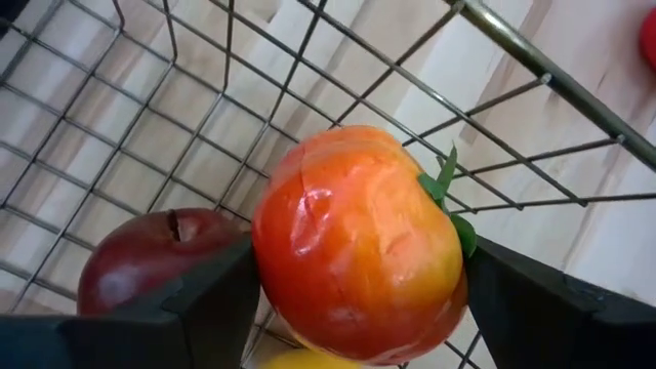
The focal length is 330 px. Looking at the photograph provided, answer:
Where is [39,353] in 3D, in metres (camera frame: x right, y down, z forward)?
(-0.032, 0.018, 0.036)

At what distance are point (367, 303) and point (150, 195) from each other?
143 millimetres

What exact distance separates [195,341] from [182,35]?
164 mm

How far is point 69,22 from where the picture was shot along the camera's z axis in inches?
6.38

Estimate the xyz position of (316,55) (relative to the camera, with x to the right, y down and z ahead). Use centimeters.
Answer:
(-0.8, -7.6, 19.0)

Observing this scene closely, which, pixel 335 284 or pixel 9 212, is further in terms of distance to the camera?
pixel 9 212

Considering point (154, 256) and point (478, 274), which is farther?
point (154, 256)

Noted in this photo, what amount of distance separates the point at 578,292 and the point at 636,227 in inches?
10.23

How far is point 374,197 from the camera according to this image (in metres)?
0.08

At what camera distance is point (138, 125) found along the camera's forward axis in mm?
172

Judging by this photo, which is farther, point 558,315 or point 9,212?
point 9,212

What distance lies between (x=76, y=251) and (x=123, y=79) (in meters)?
0.09

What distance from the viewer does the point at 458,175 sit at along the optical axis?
8.16 inches

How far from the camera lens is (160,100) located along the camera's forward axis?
0.568 ft

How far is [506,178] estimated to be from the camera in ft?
0.73

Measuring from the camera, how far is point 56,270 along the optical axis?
0.548ft

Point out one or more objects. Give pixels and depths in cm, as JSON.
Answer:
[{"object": "orange fruit", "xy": [354, 241], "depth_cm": 8.0}, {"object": "basket", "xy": [533, 55], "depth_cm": 7.9}]

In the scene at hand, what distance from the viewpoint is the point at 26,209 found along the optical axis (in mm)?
163
